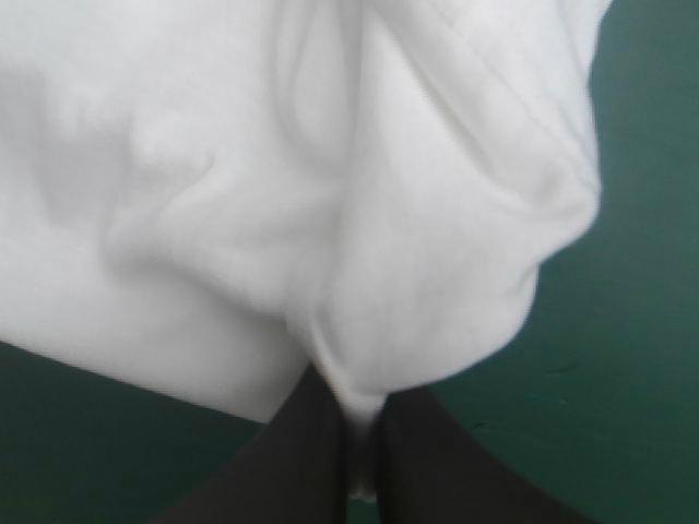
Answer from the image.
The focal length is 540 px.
Query: Quick one: depth of the T-shirt at [272, 185]? Reply in plain English.
Result: The z-distance from the camera to the T-shirt at [272, 185] is 14.4 cm.
Query: Quick one: depth of the point at [508, 107]? Reply in plain English.
Result: The z-distance from the camera to the point at [508, 107] is 12.7 cm.
Query: Quick one: depth of the point at [237, 509]? Reply in plain English.
Result: The z-distance from the camera to the point at [237, 509] is 6.2 cm.
Query: Quick one: depth of the point at [340, 63]? Reply in plain English.
Result: The z-distance from the camera to the point at [340, 63] is 13.8 cm.
Query: Quick one: depth of the point at [174, 362]? Reply in plain English.
Result: The z-distance from the camera to the point at [174, 362] is 15.0 cm.
Query: Quick one: depth of the point at [237, 465]? Reply in plain English.
Result: The z-distance from the camera to the point at [237, 465] is 7.3 cm.
Query: Say how far the point at [174, 362] is from the T-shirt at [272, 185]. Reply in plain English.
Result: The Euclidean distance from the point at [174, 362] to the T-shirt at [272, 185] measures 5.7 cm.
